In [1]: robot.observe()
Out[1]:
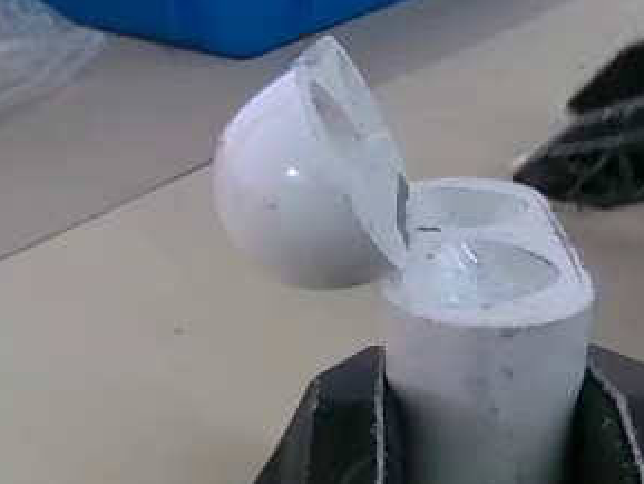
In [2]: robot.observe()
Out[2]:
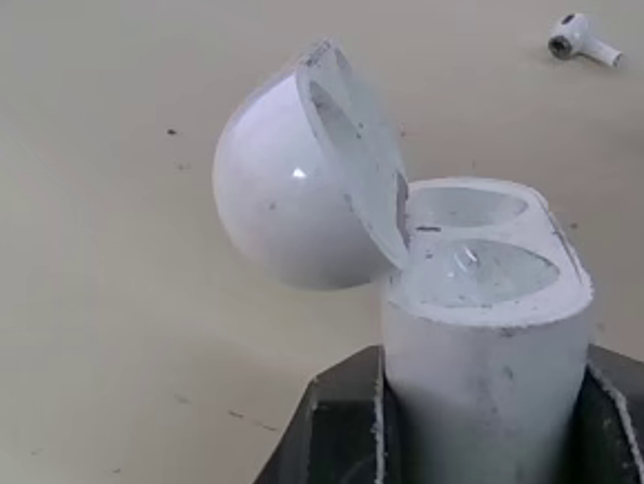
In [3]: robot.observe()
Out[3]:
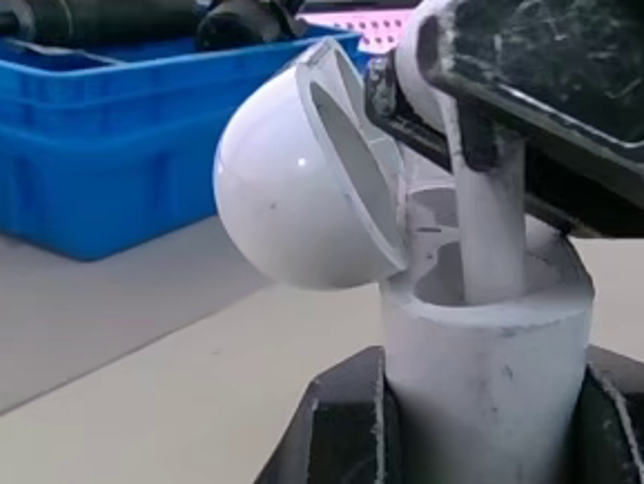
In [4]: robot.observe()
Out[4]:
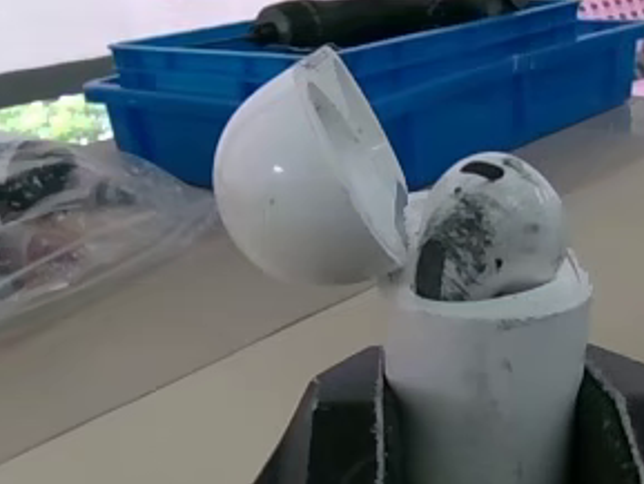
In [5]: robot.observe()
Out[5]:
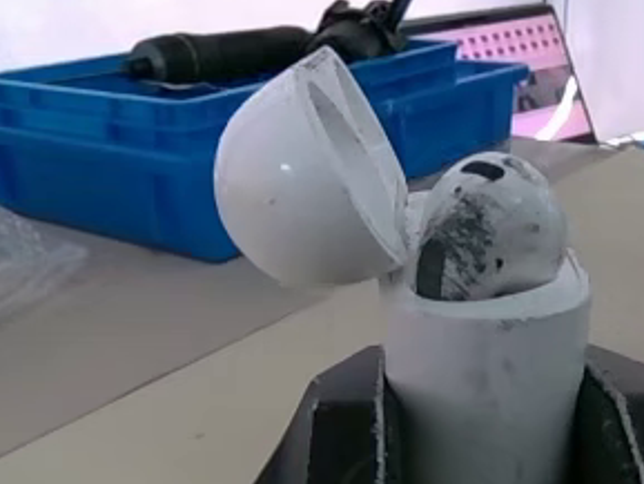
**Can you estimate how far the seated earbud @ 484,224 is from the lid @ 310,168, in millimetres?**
16 mm.

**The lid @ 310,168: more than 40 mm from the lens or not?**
Yep.

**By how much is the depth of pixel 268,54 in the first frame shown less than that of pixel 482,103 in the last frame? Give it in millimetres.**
205 mm.

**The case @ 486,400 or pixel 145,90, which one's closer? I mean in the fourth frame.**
The case @ 486,400.

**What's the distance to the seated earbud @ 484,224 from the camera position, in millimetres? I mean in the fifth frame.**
77 mm.

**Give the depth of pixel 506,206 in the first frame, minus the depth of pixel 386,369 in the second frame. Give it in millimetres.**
21 mm.

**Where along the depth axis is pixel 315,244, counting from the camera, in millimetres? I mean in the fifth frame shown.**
76 mm.

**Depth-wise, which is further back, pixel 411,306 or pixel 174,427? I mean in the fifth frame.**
Pixel 174,427.

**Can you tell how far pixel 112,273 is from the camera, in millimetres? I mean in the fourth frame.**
394 mm.

